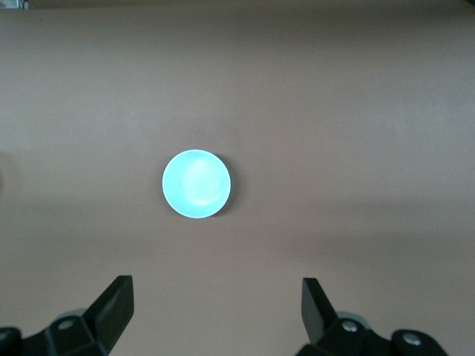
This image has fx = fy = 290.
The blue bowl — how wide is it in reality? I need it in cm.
12.4 cm.
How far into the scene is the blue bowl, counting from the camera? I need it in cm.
54.0 cm.
